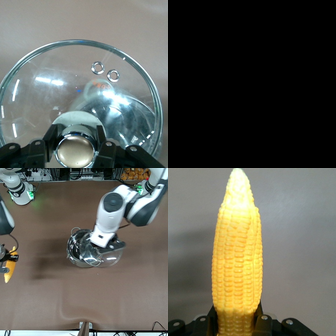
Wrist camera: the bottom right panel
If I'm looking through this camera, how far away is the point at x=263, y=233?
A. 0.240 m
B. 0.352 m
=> B
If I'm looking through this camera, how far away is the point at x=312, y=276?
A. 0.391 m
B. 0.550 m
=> A
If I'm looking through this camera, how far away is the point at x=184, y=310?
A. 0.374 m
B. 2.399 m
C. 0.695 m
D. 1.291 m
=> A
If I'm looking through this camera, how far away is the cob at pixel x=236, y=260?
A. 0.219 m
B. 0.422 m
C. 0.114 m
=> C
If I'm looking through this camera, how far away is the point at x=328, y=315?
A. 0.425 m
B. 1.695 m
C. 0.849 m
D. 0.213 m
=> A
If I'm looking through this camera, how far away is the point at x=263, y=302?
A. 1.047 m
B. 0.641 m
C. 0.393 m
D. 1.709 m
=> C
